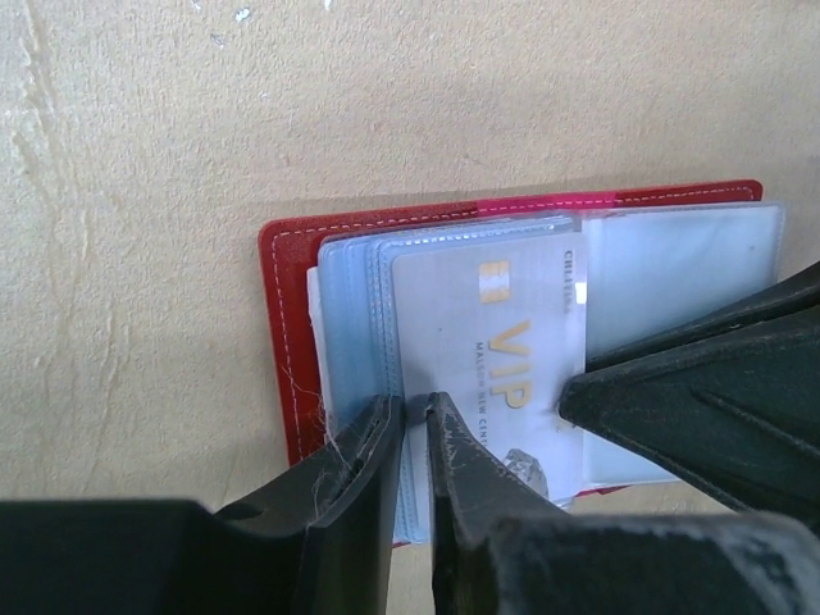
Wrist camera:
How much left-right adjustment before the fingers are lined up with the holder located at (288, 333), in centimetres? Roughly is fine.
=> left: 3 cm
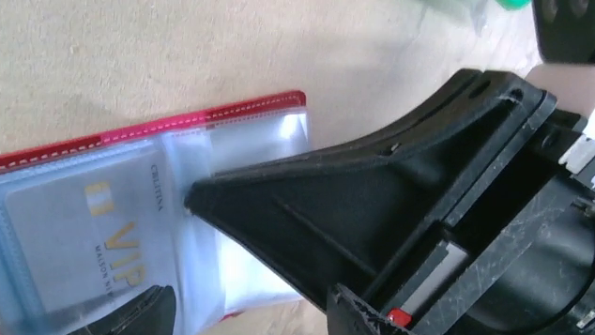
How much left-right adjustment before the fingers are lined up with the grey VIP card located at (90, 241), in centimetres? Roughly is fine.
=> left: 6 cm
